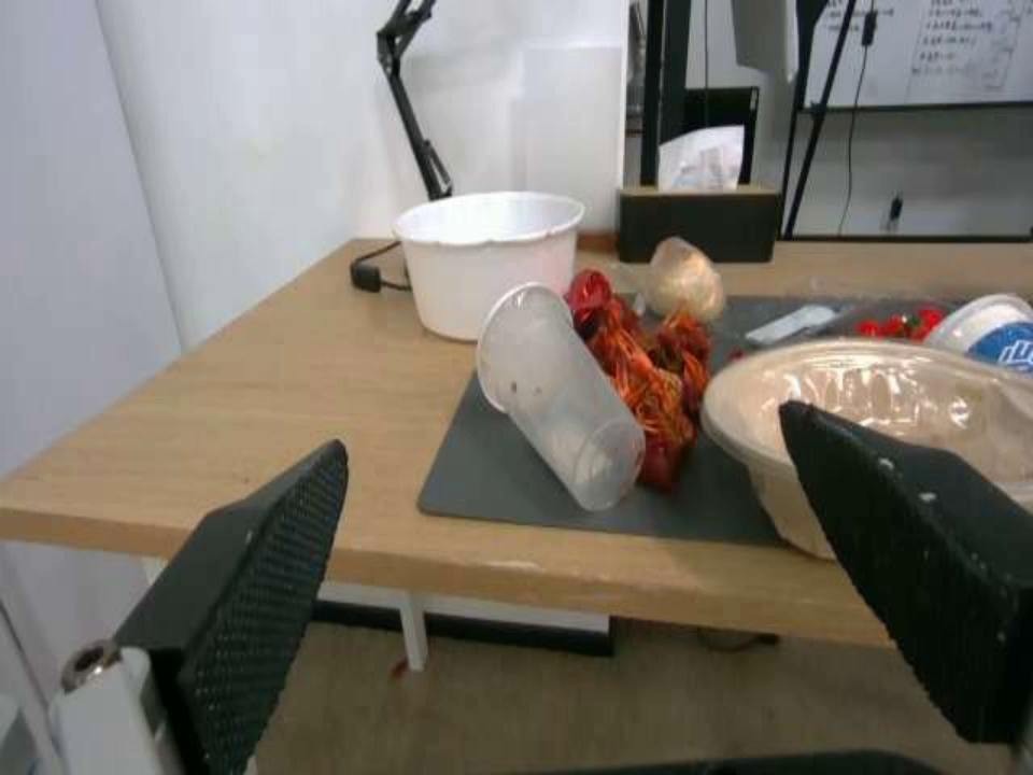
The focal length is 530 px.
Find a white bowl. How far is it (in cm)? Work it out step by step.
Pixel: (490, 258)
Edges: (411, 283), (577, 236)
Apparent size = sqrt((577 - 411)^2 + (283 - 236)^2) = 173 px
Real size: about 18.4 cm
Distance = focal length * real size / apparent size = 530 * 18.4 / 173 = 56.4 cm
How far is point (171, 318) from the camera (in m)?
1.03
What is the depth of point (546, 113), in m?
0.80
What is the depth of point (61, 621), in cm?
83.9
